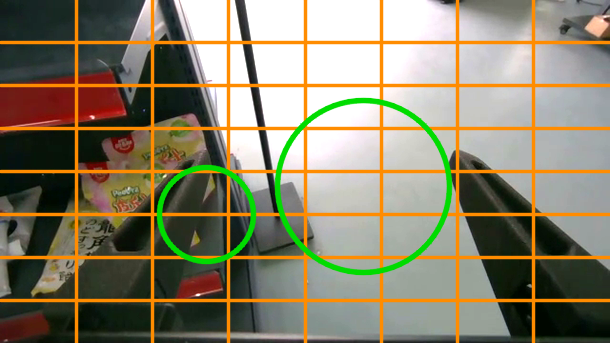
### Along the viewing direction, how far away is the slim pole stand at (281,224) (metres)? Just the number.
1.21

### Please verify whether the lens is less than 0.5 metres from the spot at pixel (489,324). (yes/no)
no

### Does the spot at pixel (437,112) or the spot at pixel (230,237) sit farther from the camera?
spot at pixel (437,112)

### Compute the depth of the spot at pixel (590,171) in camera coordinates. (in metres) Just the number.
1.54

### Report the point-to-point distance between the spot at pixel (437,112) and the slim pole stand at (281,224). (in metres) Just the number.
1.16

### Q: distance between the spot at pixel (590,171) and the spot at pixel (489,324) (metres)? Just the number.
1.05

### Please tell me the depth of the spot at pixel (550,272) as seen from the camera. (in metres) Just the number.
0.07

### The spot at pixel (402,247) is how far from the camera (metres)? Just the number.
1.24

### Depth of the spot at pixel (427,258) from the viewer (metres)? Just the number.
1.22

